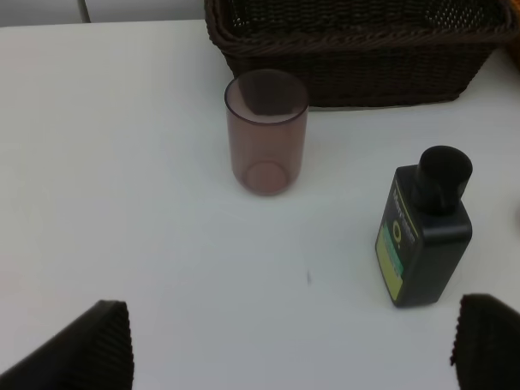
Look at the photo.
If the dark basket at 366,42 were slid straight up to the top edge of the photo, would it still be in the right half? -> yes
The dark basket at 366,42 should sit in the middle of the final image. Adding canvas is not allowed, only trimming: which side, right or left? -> left
